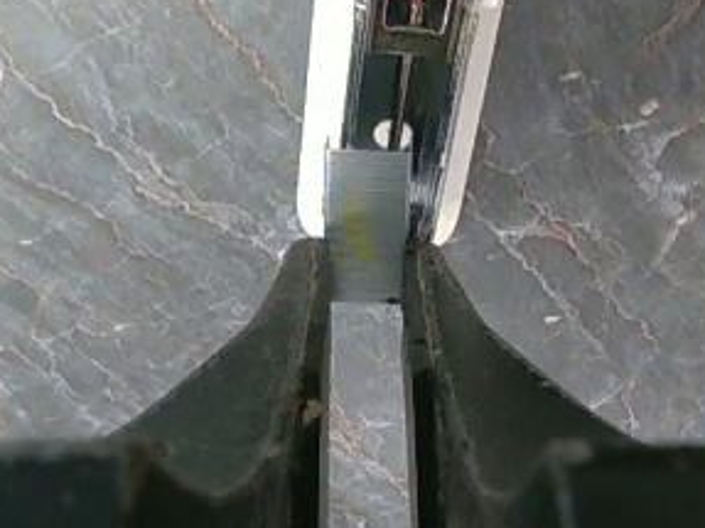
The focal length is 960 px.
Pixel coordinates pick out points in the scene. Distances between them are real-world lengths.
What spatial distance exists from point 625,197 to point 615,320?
0.106ft

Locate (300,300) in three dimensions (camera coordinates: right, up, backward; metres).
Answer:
(-0.006, -0.004, -0.118)

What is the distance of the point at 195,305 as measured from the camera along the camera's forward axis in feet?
0.670

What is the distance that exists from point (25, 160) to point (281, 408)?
11.4 cm

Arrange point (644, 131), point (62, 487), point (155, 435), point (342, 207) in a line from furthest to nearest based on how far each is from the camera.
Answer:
point (644, 131) → point (342, 207) → point (155, 435) → point (62, 487)

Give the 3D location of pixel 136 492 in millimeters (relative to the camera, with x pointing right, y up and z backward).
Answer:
(-8, -9, -38)

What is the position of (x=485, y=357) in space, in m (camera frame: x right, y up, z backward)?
(0.013, -0.009, -0.099)

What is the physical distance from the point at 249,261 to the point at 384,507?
8.4cm

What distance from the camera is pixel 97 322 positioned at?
209 mm

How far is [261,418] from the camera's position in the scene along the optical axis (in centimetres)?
8.4

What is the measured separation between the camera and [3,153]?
181 mm

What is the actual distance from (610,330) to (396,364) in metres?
0.046

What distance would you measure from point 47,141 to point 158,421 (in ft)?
0.356

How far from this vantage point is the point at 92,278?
20.1cm

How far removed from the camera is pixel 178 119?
0.571 ft

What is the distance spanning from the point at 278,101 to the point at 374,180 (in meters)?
0.038

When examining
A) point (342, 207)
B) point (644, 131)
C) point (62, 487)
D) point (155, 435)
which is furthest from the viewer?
point (644, 131)

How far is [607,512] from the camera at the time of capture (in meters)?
0.036

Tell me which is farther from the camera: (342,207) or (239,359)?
(342,207)

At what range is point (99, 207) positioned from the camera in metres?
0.188

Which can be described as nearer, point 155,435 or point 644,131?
point 155,435

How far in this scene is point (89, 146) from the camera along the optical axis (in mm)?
179
